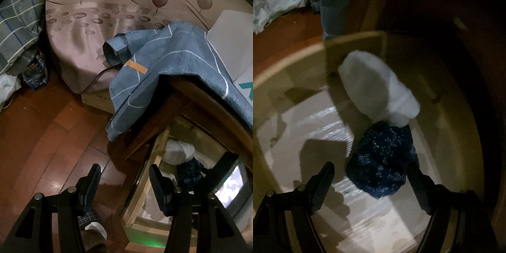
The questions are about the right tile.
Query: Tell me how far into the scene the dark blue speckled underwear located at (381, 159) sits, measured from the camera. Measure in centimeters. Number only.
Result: 11.5
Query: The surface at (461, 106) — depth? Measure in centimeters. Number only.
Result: 16.4
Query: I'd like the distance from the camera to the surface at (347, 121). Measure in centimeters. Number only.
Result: 14.5
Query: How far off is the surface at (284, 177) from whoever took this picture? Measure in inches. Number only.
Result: 4.2
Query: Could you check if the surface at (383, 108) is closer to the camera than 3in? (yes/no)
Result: no
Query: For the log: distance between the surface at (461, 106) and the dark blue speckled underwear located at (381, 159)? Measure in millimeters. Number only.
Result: 157
